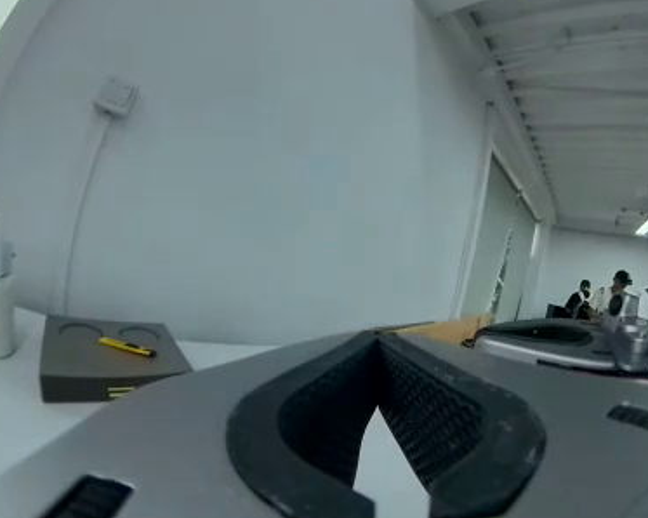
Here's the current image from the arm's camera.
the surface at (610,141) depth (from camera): 4.7 feet
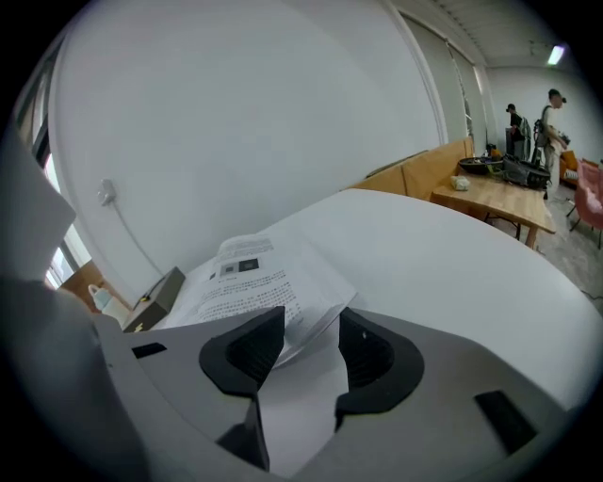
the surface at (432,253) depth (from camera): 0.4 feet
